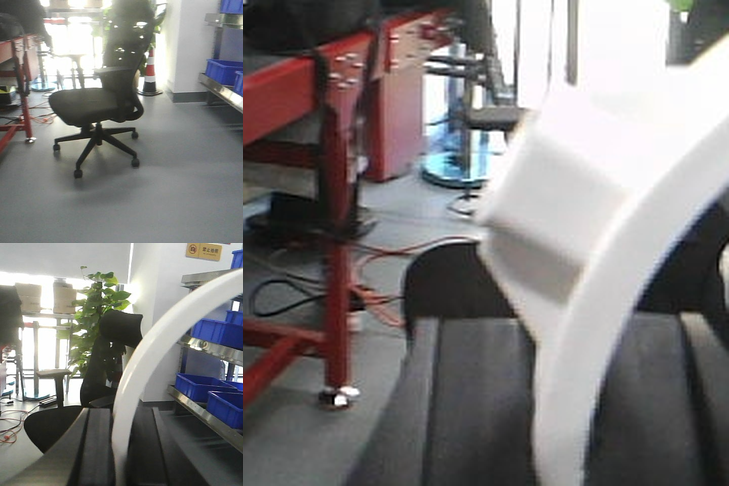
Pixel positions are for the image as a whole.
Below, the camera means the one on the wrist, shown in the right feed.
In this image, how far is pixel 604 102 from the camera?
0.286ft

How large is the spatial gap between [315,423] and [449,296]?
534 mm

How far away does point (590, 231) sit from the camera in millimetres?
84

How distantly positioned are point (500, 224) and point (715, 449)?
2.7cm

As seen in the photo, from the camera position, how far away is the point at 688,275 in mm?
1519

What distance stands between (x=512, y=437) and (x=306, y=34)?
181.2 centimetres

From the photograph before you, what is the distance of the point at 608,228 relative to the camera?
8.1cm

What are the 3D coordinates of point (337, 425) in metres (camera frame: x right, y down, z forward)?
(-0.298, 0.367, 2.087)

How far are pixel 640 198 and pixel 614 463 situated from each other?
0.025 metres

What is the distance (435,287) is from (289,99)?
43.0 centimetres

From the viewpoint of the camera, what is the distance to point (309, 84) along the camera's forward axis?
6.019 feet

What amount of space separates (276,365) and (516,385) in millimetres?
2049

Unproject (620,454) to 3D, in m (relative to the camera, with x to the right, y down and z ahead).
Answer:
(0.012, 0.019, 0.089)

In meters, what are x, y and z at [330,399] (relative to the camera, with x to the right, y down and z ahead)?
(-0.325, 0.325, 2.154)

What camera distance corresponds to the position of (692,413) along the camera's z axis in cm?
9.2

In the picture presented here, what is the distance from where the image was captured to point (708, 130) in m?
0.075

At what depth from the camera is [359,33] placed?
6.517ft

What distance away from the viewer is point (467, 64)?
251.0cm
